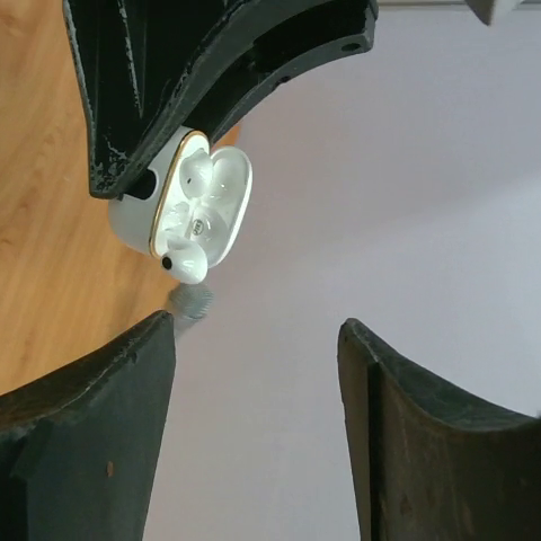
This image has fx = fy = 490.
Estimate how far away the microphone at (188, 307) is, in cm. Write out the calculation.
Actual span ≈ 4.5 cm
Edges: (173, 289), (198, 320)
Span in the image = √((198 − 173)² + (320 − 289)²) = 40 px
Depth = focal length × actual span / span in the image = 490 × 4.5 / 40 = 55.1 cm
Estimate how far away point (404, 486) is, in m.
0.076
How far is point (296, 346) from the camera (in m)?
0.702
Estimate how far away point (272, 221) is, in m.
0.767
